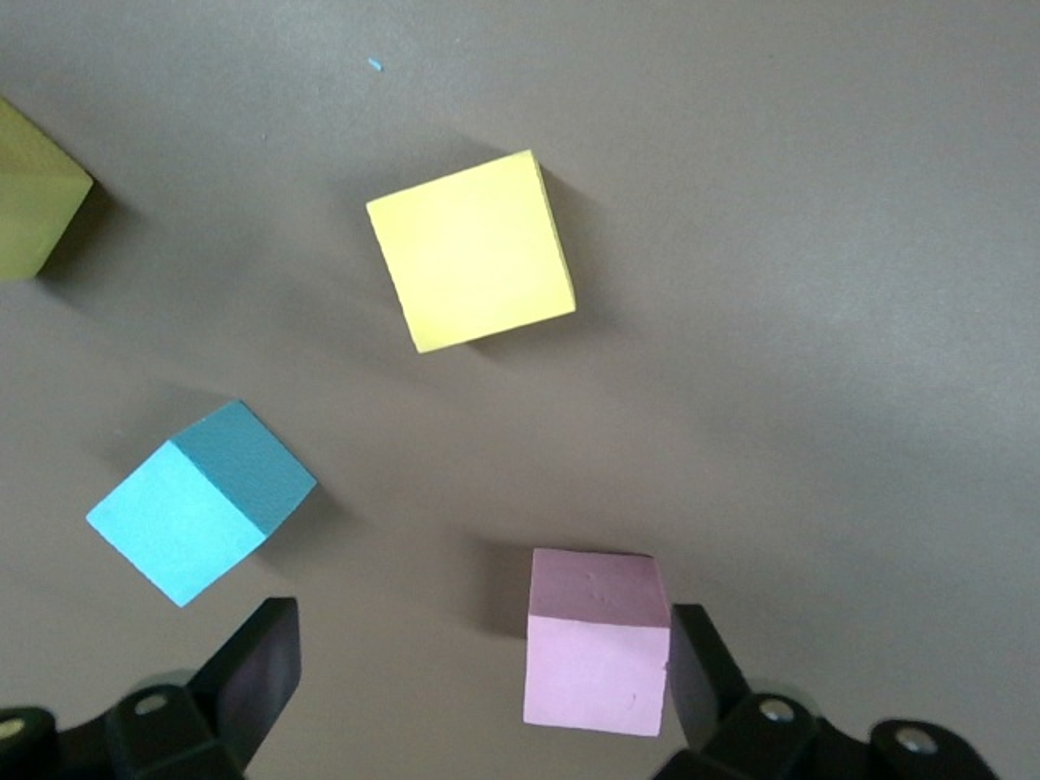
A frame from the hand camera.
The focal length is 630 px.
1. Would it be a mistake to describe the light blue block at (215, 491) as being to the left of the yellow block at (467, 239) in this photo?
no
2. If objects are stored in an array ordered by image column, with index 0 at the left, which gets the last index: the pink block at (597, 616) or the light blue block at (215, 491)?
the pink block
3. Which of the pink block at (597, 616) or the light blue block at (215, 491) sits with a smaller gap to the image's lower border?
the pink block
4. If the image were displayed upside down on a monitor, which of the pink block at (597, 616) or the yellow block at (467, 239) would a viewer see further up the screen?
the pink block
